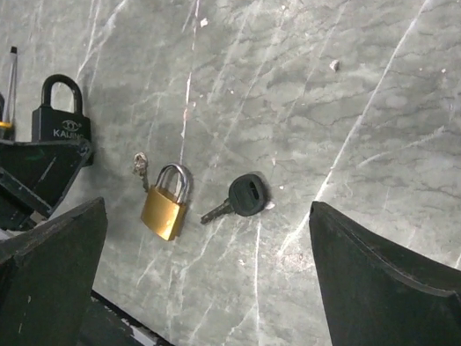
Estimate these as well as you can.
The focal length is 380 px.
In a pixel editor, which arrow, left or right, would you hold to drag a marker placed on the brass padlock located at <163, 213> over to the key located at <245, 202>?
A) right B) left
A
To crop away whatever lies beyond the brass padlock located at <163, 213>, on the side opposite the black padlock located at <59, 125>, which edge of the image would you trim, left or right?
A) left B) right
B
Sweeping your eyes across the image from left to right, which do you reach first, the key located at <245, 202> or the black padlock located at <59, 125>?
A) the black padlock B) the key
A
